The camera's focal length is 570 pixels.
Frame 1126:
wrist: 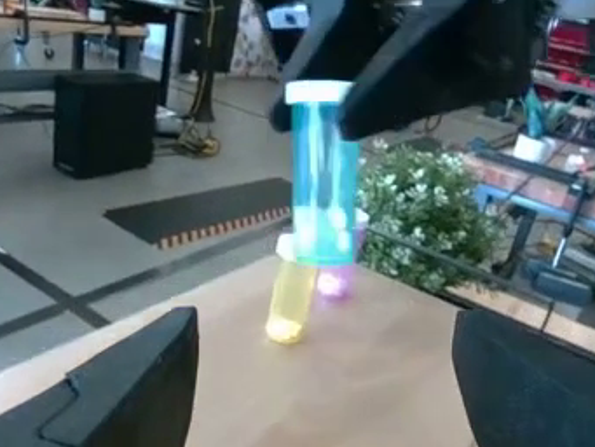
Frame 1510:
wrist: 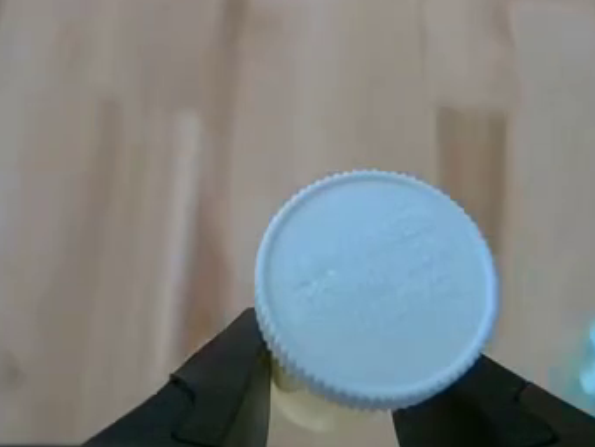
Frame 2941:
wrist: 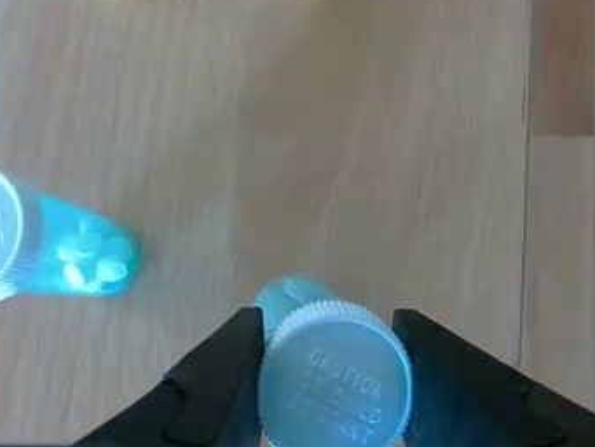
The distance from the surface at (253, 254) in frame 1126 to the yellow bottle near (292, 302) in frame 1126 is 2.4 meters.
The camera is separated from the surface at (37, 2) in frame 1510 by 0.2 meters.
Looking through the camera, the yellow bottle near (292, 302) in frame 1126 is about 0.3 meters away.
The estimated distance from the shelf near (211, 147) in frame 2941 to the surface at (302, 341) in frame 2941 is 0.1 meters.
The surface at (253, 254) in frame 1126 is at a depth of 2.8 meters.
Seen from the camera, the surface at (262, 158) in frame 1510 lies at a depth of 0.2 meters.
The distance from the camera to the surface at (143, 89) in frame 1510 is 0.2 meters.
